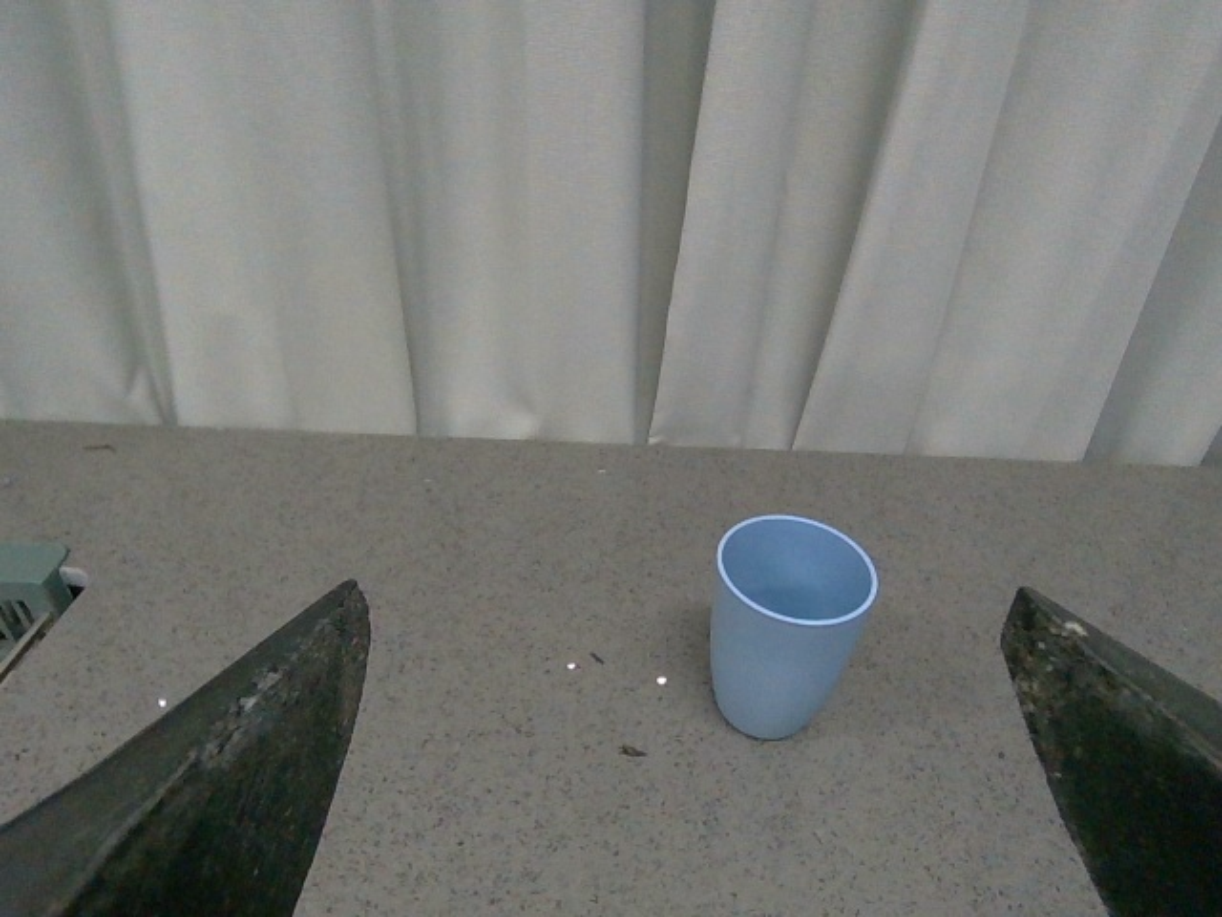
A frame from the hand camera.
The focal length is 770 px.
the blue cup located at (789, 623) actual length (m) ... 0.117
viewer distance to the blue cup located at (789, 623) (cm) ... 34.4
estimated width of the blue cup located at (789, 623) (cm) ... 7.3
